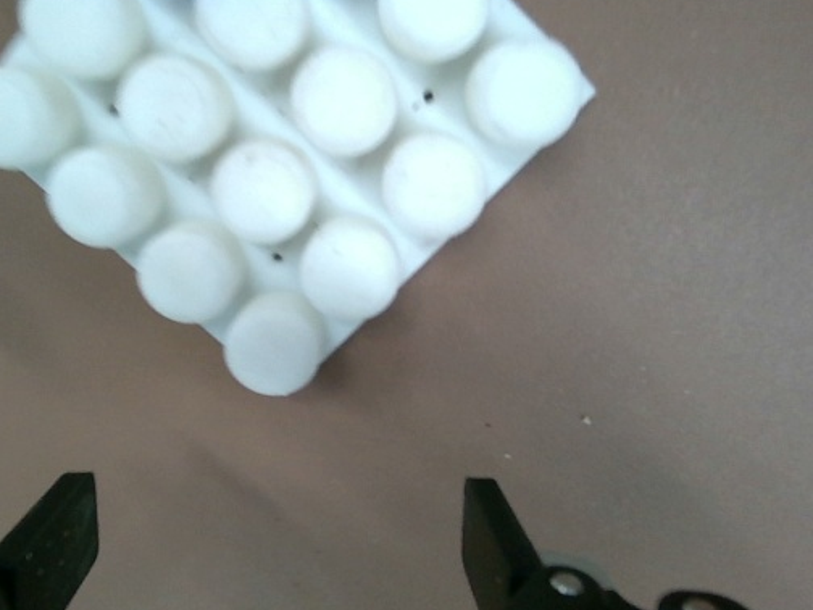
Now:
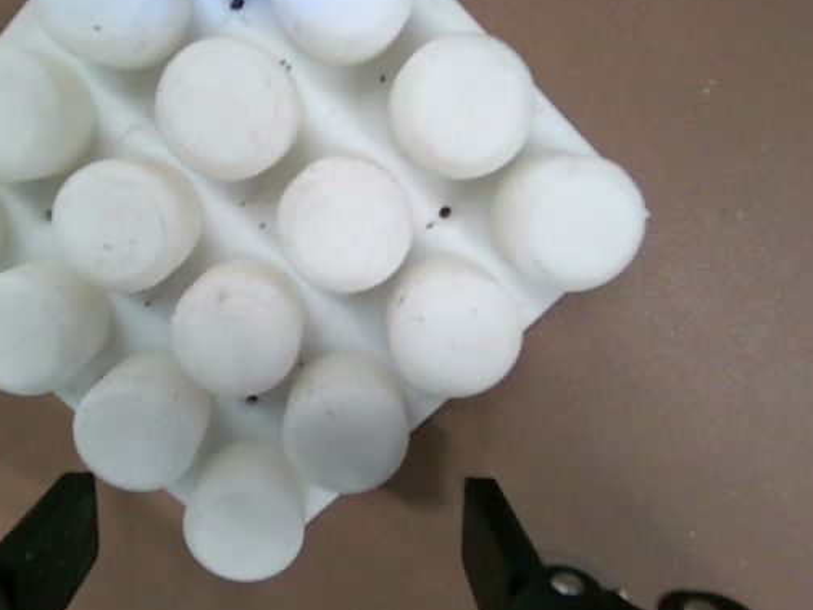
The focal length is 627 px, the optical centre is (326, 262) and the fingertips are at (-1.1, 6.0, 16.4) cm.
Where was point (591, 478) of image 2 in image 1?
[557, 321]
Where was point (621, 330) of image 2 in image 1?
[578, 193]
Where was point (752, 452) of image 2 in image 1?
[693, 297]
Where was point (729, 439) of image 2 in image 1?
[673, 286]
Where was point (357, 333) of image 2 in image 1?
[358, 197]
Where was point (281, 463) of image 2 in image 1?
[300, 303]
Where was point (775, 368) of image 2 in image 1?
[710, 224]
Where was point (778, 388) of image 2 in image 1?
[713, 240]
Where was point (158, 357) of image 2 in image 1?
[201, 221]
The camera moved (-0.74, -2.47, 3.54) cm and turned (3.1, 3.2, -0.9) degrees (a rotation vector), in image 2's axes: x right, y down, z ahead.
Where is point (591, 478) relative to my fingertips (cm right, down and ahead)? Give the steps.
Match in image 1: (557, 321)
Lens distortion: small
Corrected for the turn = (557, 321) rotated by (-3.1, -3.2, 0.9) degrees = (518, 357)
Parallax in y = 357 − 478 = -121 px
Pixels from centre = 357 − 262 = 95 px
Depth = (focal length × move down − pixels from centre × move ahead) / parallax = (627 × (-2.47) − 95 × 3.54) / (-121) = (-1548.69 − 336.3) / (-121) = -1884.99 / (-121) = 15.6 cm
Right of the camera = (x − centre x) × depth / focal length = (591 − 326) × 15.6 / 627 = 6.6 cm
Down from the camera = (y − centre y) × depth / focal length = (478 − 262) × 15.6 / 627 = 5.4 cm
Offset = (right, down, depth) − fingertips = (6.6, 5.4, 15.6) − (-1.1, 6.0, 16.4) = (7.7, -0.6, -0.8) cm
Between the fingers? no
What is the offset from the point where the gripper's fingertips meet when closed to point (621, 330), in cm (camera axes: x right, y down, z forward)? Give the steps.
Match in image 1: (578, 193)
Lens distortion: small
Corrected for the turn = (578, 193) rotated by (-3.1, -3.2, 0.9) degrees = (538, 232)
Parallax in y = 232 − 330 = -98 px
Pixels from centre = 232 − 262 = -30 px
Depth = (focal length × move down − pixels from centre × move ahead) / parallax = (627 × (-2.47) − (-30) × 3.54) / (-98) = (-1548.69 − (-106.2)) / (-98) = -1442.49 / (-98) = 14.7 cm
Right of the camera = (x − centre x) × depth / focal length = (621 − 326) × 14.7 / 627 = 6.9 cm
Down from the camera = (y − centre y) × depth / focal length = (330 − 262) × 14.7 / 627 = 1.6 cm
Offset = (right, down, depth) − fingertips = (6.9, 1.6, 14.7) − (-1.1, 6.0, 16.4) = (8.0, -4.4, -1.7) cm
Between the fingers? no
